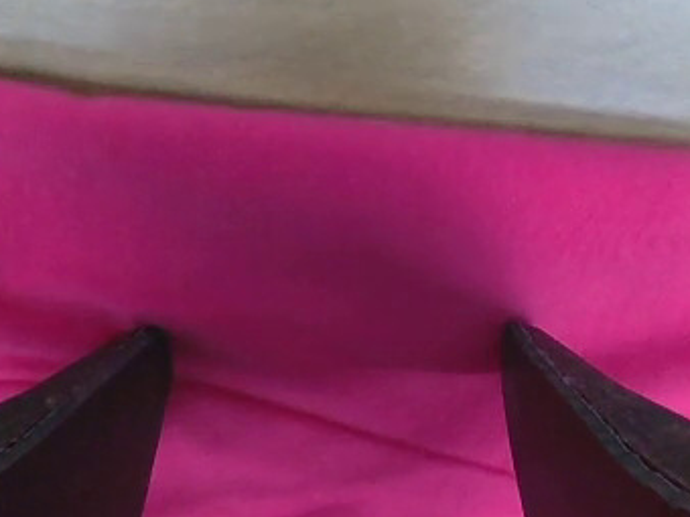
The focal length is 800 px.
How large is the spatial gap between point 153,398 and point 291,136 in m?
0.052

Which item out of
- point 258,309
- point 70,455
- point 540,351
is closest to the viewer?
point 70,455

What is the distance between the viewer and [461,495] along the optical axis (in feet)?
0.551

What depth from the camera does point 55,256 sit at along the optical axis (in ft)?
0.456

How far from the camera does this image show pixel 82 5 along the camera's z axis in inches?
4.95

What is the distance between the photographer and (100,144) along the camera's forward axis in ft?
0.434

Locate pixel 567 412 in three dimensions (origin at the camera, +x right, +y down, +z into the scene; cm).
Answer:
(2.9, 2.0, 10.3)

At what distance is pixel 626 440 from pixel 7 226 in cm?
10.4

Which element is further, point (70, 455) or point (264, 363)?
point (264, 363)

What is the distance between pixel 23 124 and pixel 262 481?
0.273 feet

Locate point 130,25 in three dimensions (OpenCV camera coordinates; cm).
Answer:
(-3.4, -3.7, 12.7)

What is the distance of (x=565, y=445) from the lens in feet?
0.345

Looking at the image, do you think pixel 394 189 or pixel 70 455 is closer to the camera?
pixel 70 455

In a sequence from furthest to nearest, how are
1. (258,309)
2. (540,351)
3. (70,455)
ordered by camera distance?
(258,309), (540,351), (70,455)

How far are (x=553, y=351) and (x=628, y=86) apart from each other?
0.160 feet

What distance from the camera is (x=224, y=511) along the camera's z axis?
0.165 metres

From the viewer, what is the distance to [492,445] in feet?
0.537

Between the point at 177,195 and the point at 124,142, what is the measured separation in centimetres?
1.2

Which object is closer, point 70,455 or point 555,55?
point 70,455

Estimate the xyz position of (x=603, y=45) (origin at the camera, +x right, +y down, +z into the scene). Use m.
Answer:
(0.044, -0.036, 0.133)

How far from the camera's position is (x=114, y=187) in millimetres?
135

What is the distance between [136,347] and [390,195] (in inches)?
1.97

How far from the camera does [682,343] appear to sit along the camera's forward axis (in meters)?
0.155
